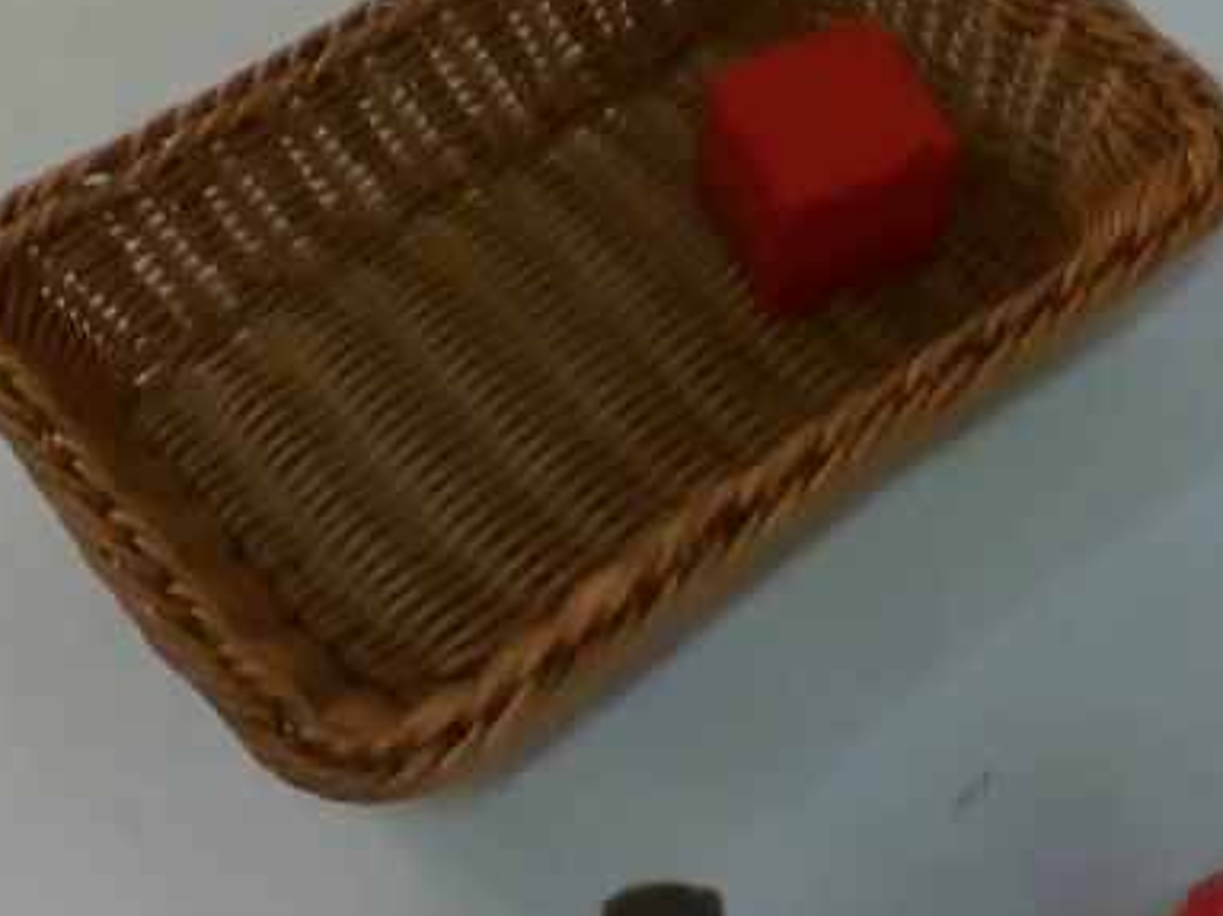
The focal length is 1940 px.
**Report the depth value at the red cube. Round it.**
Approximately 49 cm

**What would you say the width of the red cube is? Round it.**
Approximately 7 cm

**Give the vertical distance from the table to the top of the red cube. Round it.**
Approximately 7 cm

